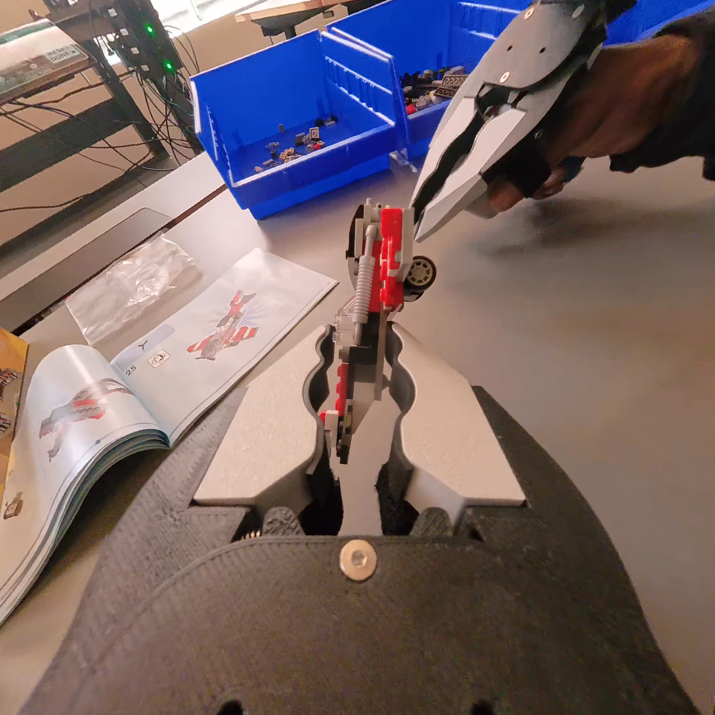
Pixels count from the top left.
The wheel located at (420, 272) has a depth from the camera of 13 cm.
The camera is separated from the grey table located at (542, 348) by 21 cm.
Point (364, 485) and point (68, 371) differ in depth, and the closer of them is point (364, 485).
In camera coordinates, the open instruction booklet located at (186, 356) has a depth of 27 cm.
In this image, the depth of point (135, 351) is roughly 28 cm.
From point (364, 485) to the grey table located at (542, 348) it is 15 cm.
The distance separating the open instruction booklet located at (186, 356) and the wheel located at (420, 272) is roughly 23 cm.
